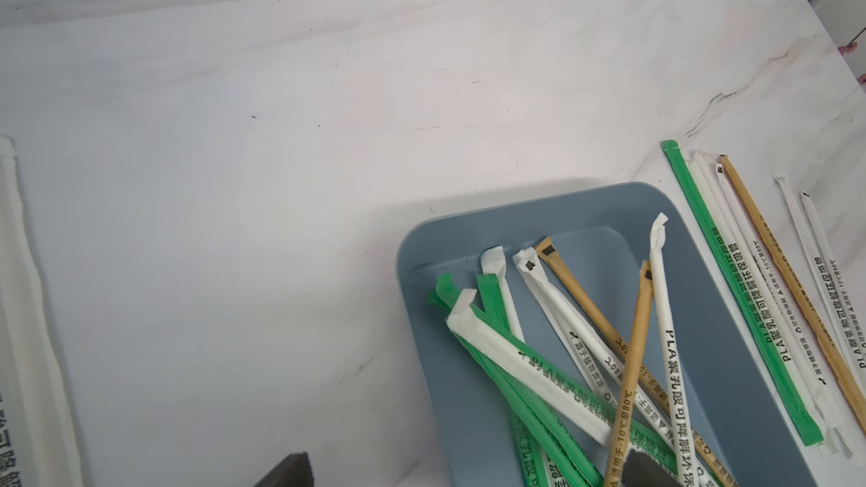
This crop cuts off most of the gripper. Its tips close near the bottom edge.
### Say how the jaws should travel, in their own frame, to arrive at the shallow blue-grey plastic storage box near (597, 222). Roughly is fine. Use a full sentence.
To land the fingertips on the shallow blue-grey plastic storage box, translate the gripper 3 in right, 0 in up and 7 in forward.

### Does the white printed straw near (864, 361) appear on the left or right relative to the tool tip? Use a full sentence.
Aligning the TCP with the white printed straw near (864, 361) requires a shift to the right.

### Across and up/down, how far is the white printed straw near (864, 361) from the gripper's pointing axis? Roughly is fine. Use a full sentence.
The alignment correction needed for the white printed straw near (864, 361) in the gripper frame is 12 in right and 4 in down.

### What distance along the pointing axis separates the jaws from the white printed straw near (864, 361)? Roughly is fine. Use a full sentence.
In the pointing direction, the distance still to close between the jaws and the white printed straw near (864, 361) is 6 in.

